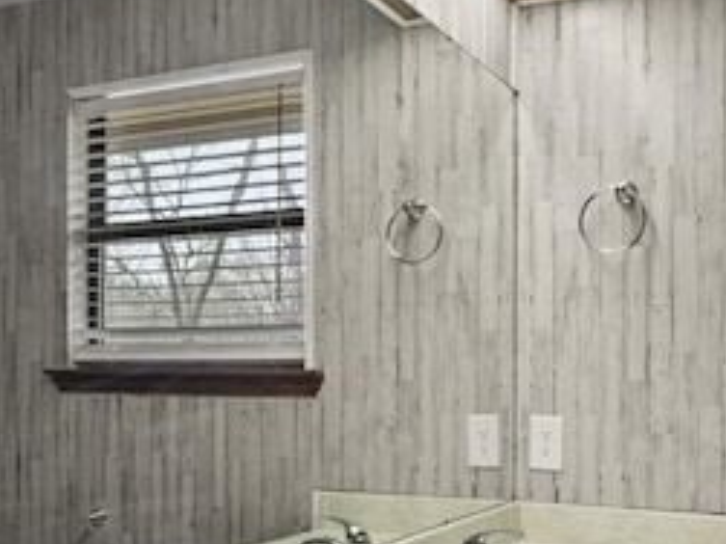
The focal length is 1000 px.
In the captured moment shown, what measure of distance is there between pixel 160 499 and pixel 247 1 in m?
0.74

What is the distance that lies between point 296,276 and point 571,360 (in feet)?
3.28

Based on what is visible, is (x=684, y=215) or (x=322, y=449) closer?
(x=322, y=449)

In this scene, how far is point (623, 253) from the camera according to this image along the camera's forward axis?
7.72 feet

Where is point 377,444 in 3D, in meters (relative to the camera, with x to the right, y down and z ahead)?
(0.03, 0.33, 1.87)

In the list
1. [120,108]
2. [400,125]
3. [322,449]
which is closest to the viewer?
[120,108]

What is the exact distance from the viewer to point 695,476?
2.23 meters

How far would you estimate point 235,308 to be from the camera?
149 cm

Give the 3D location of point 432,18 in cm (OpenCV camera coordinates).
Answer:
(14, -50, 210)

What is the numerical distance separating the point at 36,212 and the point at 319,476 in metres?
0.73

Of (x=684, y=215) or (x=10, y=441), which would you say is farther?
(x=684, y=215)

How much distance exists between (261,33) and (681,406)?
1.29 metres

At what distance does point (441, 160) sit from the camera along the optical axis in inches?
84.8

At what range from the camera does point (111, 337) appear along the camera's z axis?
1.26 metres

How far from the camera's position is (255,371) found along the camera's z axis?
1533 millimetres

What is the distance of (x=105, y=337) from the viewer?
1.25 m

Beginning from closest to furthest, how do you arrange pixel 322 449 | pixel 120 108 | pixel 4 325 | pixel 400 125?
pixel 4 325
pixel 120 108
pixel 322 449
pixel 400 125

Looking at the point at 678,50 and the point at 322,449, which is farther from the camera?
the point at 678,50

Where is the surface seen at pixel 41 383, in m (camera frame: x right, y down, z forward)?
(-0.36, 0.13, 1.15)

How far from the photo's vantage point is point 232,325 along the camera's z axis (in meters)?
1.48

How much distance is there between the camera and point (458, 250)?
7.26ft

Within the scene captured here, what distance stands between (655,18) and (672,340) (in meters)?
0.75

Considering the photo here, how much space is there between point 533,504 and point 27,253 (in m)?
1.60
